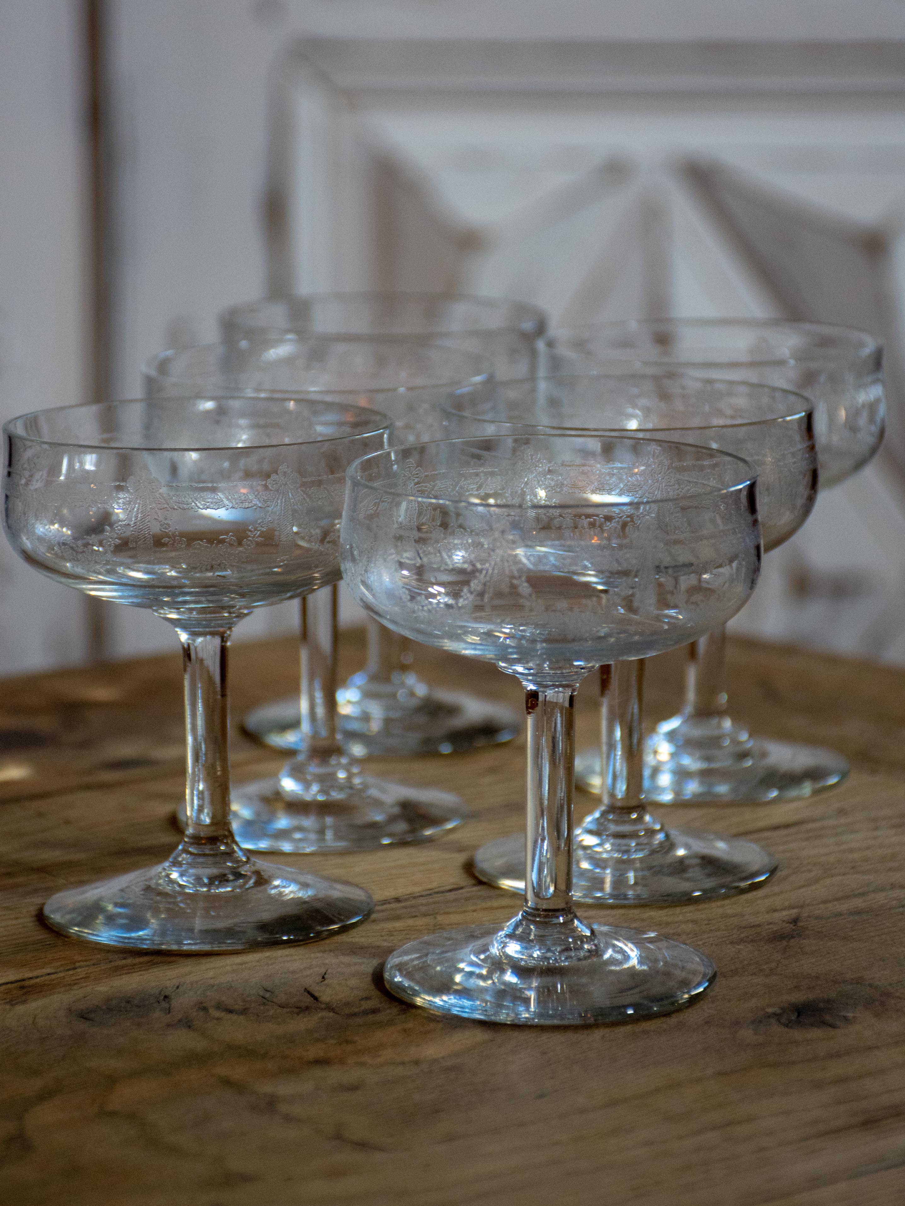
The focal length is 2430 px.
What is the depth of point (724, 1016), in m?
0.516
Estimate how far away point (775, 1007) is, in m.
0.520
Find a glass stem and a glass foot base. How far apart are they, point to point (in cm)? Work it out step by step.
Glass stem: at (548, 841), depth ≈ 53.8 cm
Glass foot base: at (208, 912), depth ≈ 57.8 cm
Gap in the image plane ≈ 8.2 cm
Depth gap = 57.8 - 53.8 = 4.0 cm
Total distance = √(gap in the image plane² + depth gap²) = √(8.2² + 4.0²) = 9.1 cm
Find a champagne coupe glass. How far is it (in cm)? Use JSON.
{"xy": [549, 624], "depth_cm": 49.3}
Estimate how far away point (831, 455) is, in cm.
70.5
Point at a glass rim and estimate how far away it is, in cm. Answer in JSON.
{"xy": [551, 508], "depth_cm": 48.7}
